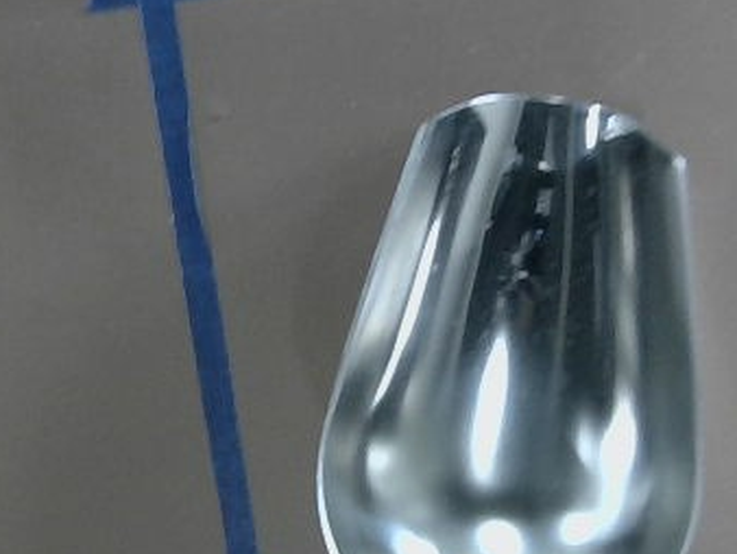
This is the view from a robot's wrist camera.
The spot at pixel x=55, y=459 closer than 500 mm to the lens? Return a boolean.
True
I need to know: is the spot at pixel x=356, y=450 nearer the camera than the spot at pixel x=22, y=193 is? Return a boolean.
True
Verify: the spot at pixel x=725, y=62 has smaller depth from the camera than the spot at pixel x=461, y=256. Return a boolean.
False
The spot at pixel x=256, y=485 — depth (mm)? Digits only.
317
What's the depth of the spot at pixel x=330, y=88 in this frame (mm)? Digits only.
301
